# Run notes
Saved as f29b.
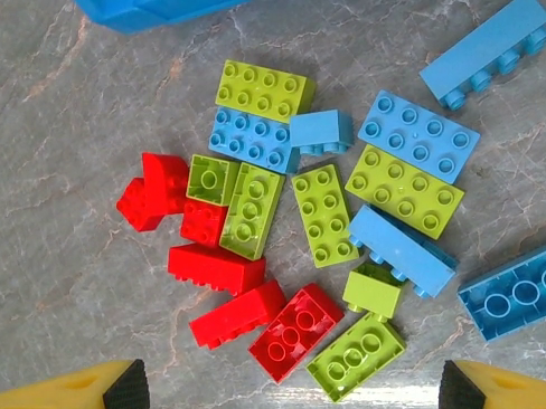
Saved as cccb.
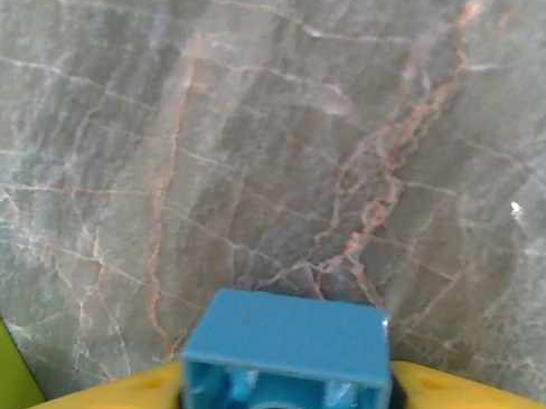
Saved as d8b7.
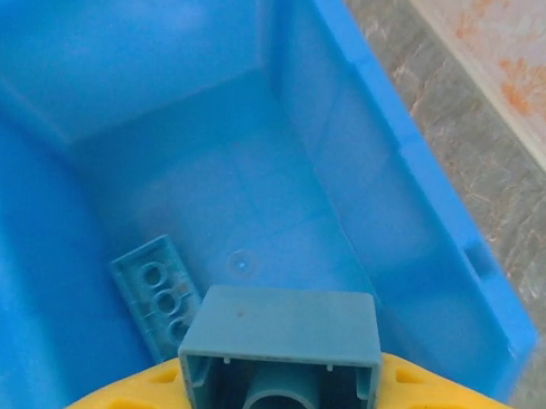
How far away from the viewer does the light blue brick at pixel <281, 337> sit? 3 inches.
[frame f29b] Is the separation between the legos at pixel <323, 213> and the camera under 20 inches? Yes.
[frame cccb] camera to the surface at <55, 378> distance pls 4 inches.
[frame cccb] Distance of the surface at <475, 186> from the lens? 3 inches.
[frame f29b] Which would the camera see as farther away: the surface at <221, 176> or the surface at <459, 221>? The surface at <221, 176>.
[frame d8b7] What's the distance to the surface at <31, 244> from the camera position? 6 inches.
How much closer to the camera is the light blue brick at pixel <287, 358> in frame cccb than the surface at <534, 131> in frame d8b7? 10 inches.
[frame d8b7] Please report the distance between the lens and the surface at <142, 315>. 9 inches.
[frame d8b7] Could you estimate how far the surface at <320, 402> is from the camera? 3 inches.
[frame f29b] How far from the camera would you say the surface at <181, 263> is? 12 inches.
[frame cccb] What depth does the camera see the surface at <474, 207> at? 3 inches.
